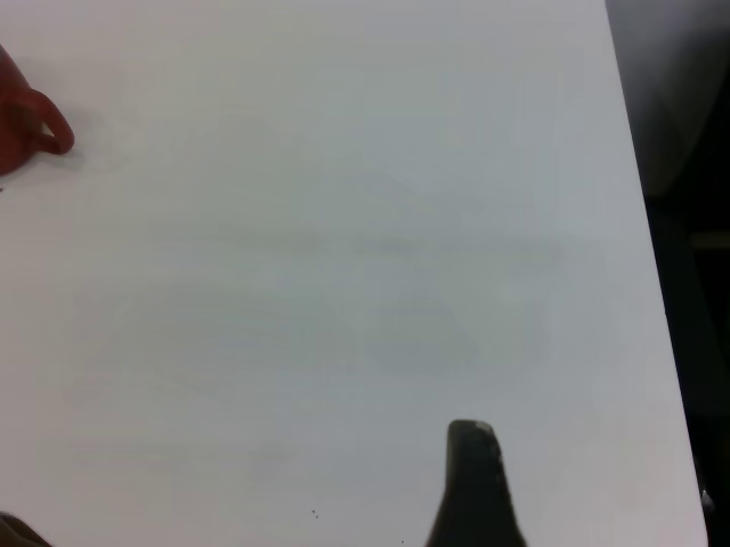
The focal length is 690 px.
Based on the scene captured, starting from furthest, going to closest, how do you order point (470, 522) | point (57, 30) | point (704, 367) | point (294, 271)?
point (704, 367), point (57, 30), point (294, 271), point (470, 522)

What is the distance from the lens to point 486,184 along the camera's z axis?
1.884ft

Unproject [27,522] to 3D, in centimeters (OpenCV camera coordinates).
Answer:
(-20.2, 14.9, 42.8)

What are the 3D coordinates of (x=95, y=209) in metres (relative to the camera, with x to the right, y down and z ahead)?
(-0.205, -0.055, 0.543)

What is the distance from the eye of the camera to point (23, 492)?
0.436 meters

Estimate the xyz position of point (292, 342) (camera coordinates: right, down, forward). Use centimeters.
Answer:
(-4.7, 4.5, 49.6)

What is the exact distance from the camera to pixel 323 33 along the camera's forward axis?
2.139 feet

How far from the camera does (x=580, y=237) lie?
552 millimetres

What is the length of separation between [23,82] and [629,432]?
0.492m

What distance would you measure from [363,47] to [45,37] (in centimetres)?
28.7

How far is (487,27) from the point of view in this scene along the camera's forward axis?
66.6cm

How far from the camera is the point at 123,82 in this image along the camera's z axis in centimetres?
61.0

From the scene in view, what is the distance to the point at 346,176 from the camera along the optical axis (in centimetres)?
57.2

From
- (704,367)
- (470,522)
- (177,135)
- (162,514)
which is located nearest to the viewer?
(470,522)

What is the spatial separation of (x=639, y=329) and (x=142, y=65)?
0.471 meters

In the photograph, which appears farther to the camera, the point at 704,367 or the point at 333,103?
the point at 704,367

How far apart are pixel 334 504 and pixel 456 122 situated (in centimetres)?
34.0

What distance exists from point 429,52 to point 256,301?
0.300 meters

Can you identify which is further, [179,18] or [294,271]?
[179,18]

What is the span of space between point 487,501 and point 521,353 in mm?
416

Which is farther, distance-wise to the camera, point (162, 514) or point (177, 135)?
point (177, 135)

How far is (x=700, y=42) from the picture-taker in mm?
1000

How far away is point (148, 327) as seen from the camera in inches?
19.52
